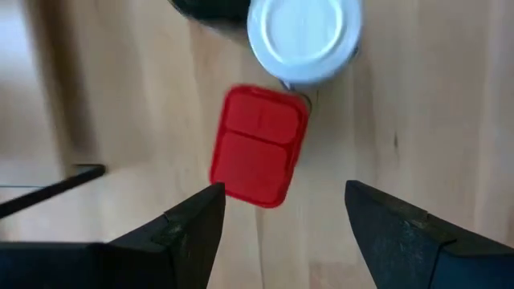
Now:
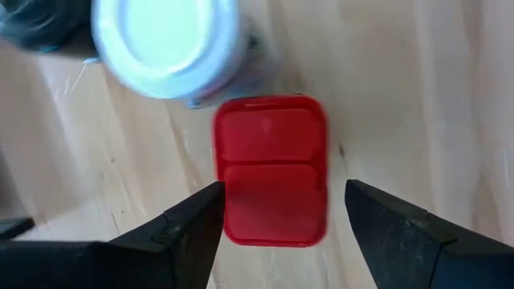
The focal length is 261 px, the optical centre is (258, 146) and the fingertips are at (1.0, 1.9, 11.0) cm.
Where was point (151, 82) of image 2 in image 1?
[279, 66]
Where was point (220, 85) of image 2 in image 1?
[328, 81]
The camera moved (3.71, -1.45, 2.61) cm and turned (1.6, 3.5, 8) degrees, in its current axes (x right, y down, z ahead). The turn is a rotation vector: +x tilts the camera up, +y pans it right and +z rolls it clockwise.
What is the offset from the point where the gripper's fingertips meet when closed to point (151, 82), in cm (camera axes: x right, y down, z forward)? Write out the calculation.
Same point in image 1: (279, 66)
Lens distortion: small
Without the rotation = (279, 66) rotated by (-1.6, -3.5, -8) degrees = (252, 73)
Disparity in x = 252 − 151 = 101 px
Pixels from centre = 252 − 258 = -6 px
Depth = (focal length × move right − pixels from centre × move ahead) ÷ disparity = (261 × 3.71 − (-6) × 2.61) ÷ 101 = (968.31 − (-15.66)) ÷ 101 = 983.97 ÷ 101 = 9.7 cm
Right of the camera = (x − centre x) × depth ÷ focal length = (151 − 258) × 9.7 ÷ 261 = -4.0 cm
Down from the camera = (y − centre y) × depth ÷ focal length = (82 − 146) × 9.7 ÷ 261 = -2.4 cm
Offset = (right, down, depth) − fingertips = (-4.0, -2.4, 9.7) − (1.0, 1.9, 11.0) = (-5.0, -4.3, -1.3) cm
If I closed now, would that point be between the fingertips? no
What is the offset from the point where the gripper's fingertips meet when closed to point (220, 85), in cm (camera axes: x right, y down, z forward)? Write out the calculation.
Same point in image 1: (328, 81)
Lens distortion: small
Without the rotation = (328, 81) rotated by (-1.6, -3.5, -8) degrees = (302, 82)
Disparity in x = 302 − 220 = 82 px
Pixels from centre = 302 − 258 = 44 px
Depth = (focal length × move right − pixels from centre × move ahead) ÷ disparity = (261 × 3.71 − 44 × 2.61) ÷ 82 = (968.31 − 114.84) ÷ 82 = 853.47 ÷ 82 = 10.4 cm
Right of the camera = (x − centre x) × depth ÷ focal length = (220 − 258) × 10.4 ÷ 261 = -1.5 cm
Down from the camera = (y − centre y) × depth ÷ focal length = (85 − 146) × 10.4 ÷ 261 = -2.4 cm
Offset = (right, down, depth) − fingertips = (-1.5, -2.4, 10.4) − (1.0, 1.9, 11.0) = (-2.5, -4.3, -0.6) cm
If I closed now, would that point be between the fingertips? no
